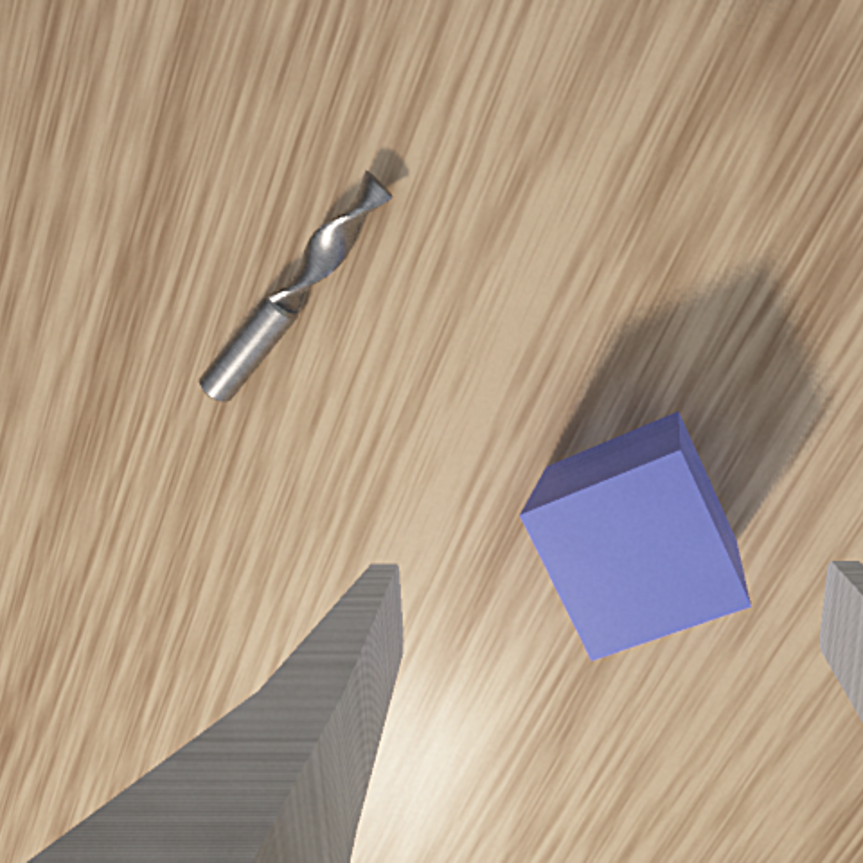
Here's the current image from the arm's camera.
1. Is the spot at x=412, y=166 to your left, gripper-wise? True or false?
True.
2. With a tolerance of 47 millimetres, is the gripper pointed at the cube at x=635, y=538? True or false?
True.
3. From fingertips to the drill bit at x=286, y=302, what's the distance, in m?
Something like 0.165 metres.
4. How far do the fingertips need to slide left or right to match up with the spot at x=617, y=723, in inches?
Best guess: 0.7 inches to the right.
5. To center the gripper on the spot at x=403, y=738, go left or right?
Left, as far as I can tell.
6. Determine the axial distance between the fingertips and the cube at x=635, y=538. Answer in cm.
7.1 centimetres.
